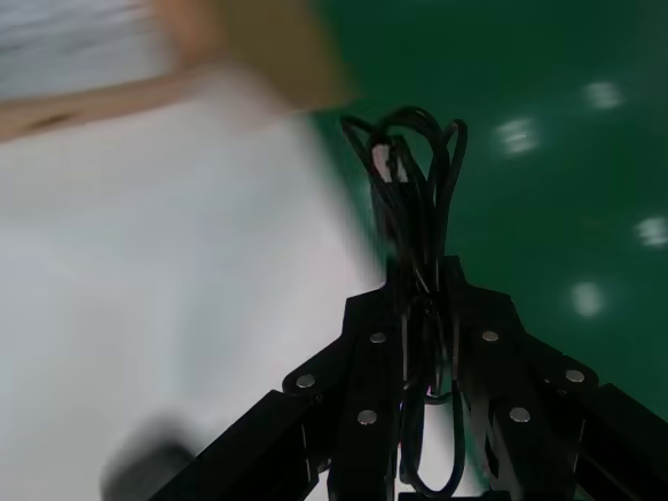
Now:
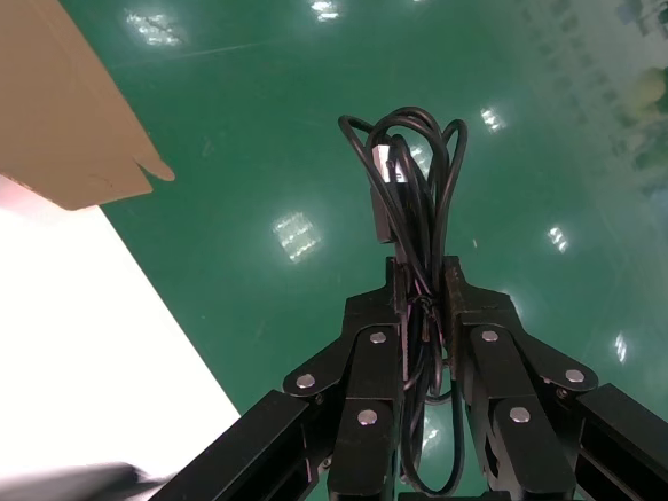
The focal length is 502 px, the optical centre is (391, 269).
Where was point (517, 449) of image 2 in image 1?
on the gripper
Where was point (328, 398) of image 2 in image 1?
on the gripper
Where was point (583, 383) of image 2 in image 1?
on the gripper
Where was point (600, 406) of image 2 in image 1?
on the gripper
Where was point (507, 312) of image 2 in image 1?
on the gripper
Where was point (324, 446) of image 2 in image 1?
on the gripper
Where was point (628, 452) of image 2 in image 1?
on the gripper
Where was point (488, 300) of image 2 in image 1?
on the gripper
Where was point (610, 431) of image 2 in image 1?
on the gripper
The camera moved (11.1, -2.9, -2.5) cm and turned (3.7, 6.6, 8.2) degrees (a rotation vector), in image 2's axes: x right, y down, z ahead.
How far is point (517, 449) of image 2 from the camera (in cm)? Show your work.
Match in image 1: it moves with the camera, so can't triangulate
Depth by eye ≈ 8.2 cm
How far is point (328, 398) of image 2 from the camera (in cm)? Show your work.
Match in image 1: it moves with the camera, so can't triangulate
Depth by eye ≈ 10.1 cm
